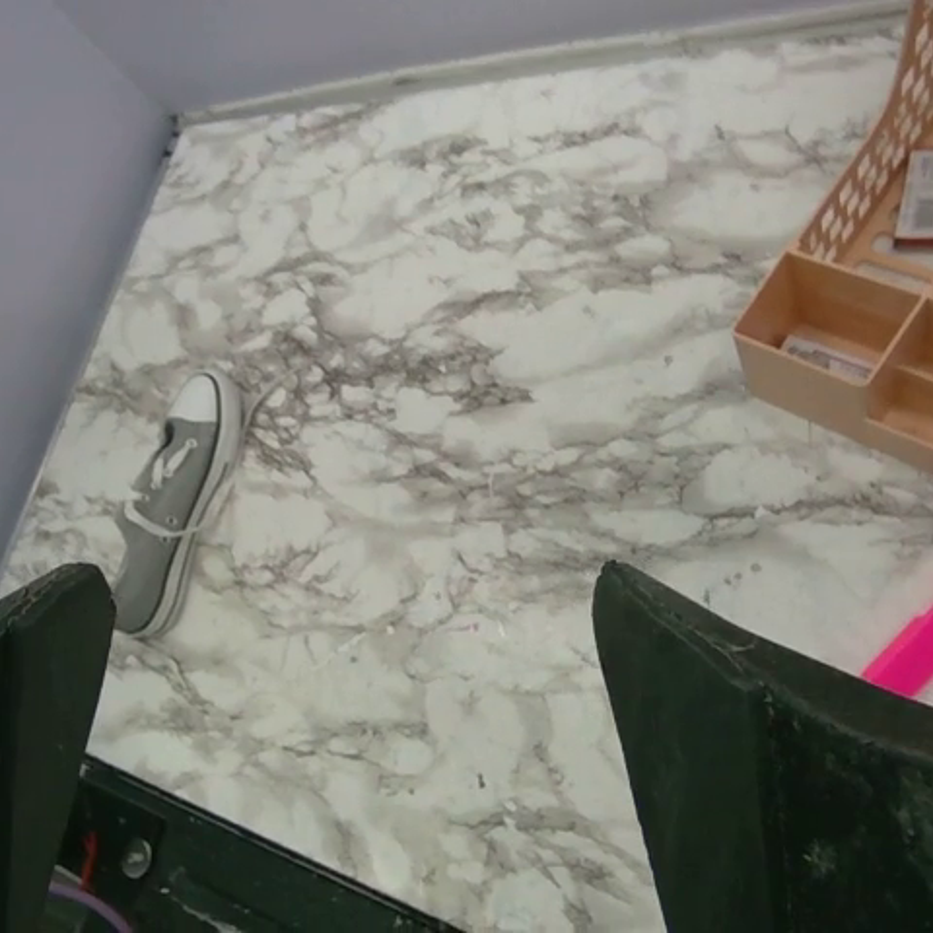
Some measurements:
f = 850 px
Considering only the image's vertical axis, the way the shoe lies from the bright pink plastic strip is up.
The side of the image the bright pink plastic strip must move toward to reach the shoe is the left.
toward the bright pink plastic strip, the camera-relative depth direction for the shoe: closer
